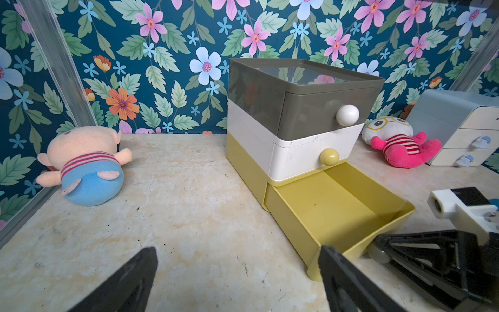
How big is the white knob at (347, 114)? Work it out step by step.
Actual size ≈ 2.9 cm
Endpoints: (340, 107), (355, 122)
Size in the image = √((355 − 340)² + (122 − 107)²) = 21 px
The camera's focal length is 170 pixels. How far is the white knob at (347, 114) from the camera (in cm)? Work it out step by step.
Distance = focal length × actual size / size in the image = 170 × 2.9 / 21 = 23.5 cm
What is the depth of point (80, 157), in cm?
30.3
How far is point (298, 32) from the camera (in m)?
0.473
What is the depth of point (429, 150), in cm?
42.6
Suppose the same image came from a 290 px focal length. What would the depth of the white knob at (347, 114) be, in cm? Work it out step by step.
Distance = focal length × actual size / size in the image = 290 × 2.9 / 21 = 40.0 cm
